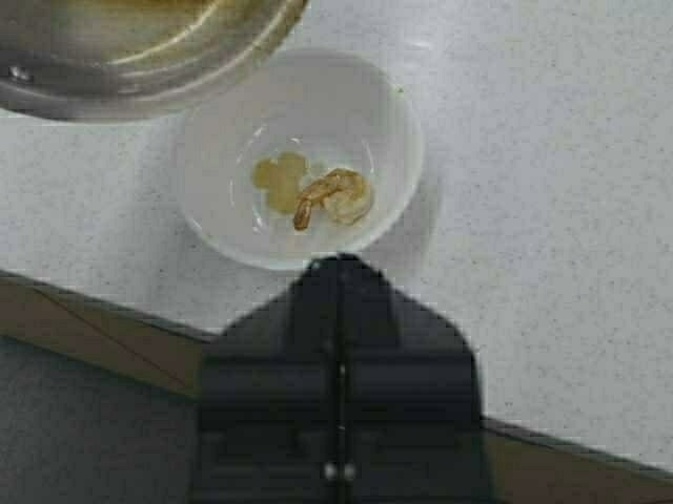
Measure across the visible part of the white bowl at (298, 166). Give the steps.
Actual size ≈ 13.8 cm
Edge pixels: (198, 234), (404, 95)
Apparent size = sqrt((404 - 198)^2 + (234 - 95)^2) = 249 px
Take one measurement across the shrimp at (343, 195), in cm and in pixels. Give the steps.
Actual size ≈ 4.3 cm
Edge pixels: (298, 202), (372, 192)
Apparent size = sqrt((372 - 298)^2 + (202 - 192)^2) = 75 px
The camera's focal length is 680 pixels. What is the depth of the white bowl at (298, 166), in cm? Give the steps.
Depth = focal length * actual size / apparent size = 680 * 13.8 / 249 = 37.7 cm
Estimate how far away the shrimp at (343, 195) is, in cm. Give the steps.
Depth = focal length * actual size / apparent size = 680 * 4.3 / 75 = 39.0 cm
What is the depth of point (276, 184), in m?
0.401
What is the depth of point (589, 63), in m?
0.421
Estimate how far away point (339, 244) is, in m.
0.379
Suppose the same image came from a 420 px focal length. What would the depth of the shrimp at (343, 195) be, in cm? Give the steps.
Depth = focal length * actual size / apparent size = 420 * 4.3 / 75 = 24.1 cm
